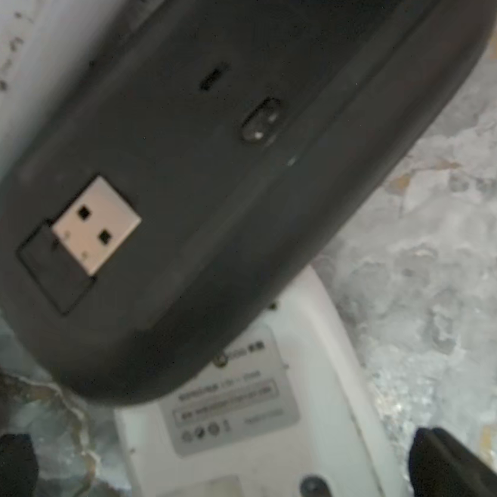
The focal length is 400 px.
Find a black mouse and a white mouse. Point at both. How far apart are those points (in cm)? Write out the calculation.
Black mouse: pixel (247, 130), depth ≈ 7.1 cm
White mouse: pixel (267, 472), depth ≈ 8.0 cm
Difference across the image ≈ 6.2 cm
Depth difference = 8.0 - 7.1 = 0.9 cm
Straight-line distance = sqrt(difference across the image^2 + depth difference^2) = sqrt(6.2^2 + 0.9^2) = 6.3 cm
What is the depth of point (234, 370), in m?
0.081
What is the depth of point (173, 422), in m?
0.083
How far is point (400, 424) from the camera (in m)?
0.113
